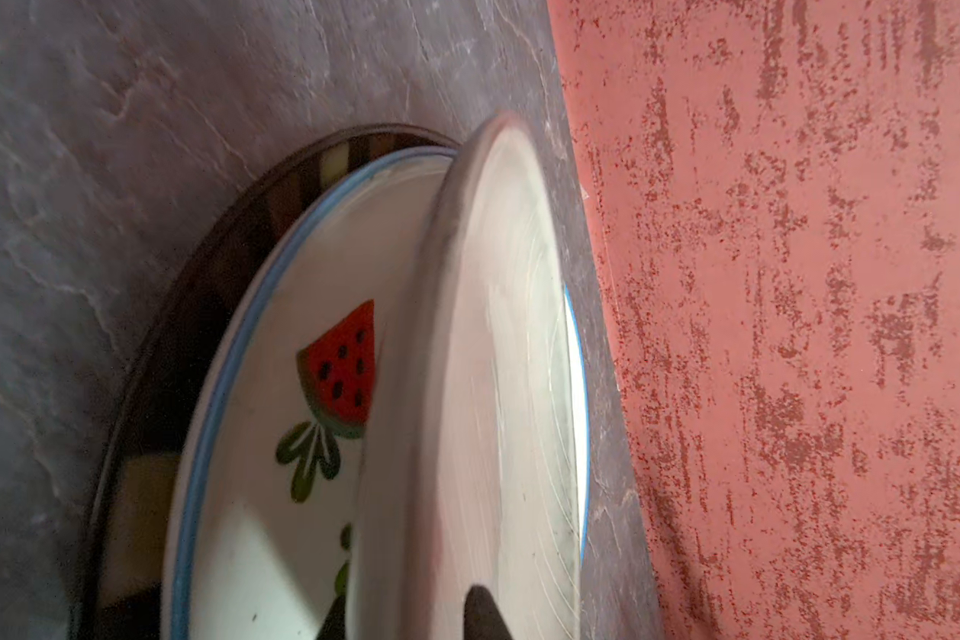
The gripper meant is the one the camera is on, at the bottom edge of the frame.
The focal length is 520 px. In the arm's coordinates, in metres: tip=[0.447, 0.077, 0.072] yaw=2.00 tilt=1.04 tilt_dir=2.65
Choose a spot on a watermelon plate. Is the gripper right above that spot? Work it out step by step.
Watermelon plate: pixel (275, 505)
Going straight down, the gripper lands at: (269, 574)
Offset right in the image ≈ 0.001 m
Offset up in the image ≈ 0.014 m
Image right, in the arm's axes = (cos(yaw), sin(yaw)) = (cos(2.00), sin(2.00)) = (-0.416, 0.909)
Image up, in the arm's axes = (-sin(yaw), cos(yaw)) = (-0.909, -0.416)
Move = offset right * image right + offset up * image up = 0.001 * (-0.416, 0.909) + 0.014 * (-0.909, -0.416) = (-0.013, -0.005) m
Target = tip + move = (0.447, 0.077) + (-0.013, -0.005) = (0.434, 0.072) m
Distance to move = sqrt((-0.013)^2 + (-0.005)^2) = 0.014 m
Lined up (within 0.02 m)? 0.014 < 0.02, so yes
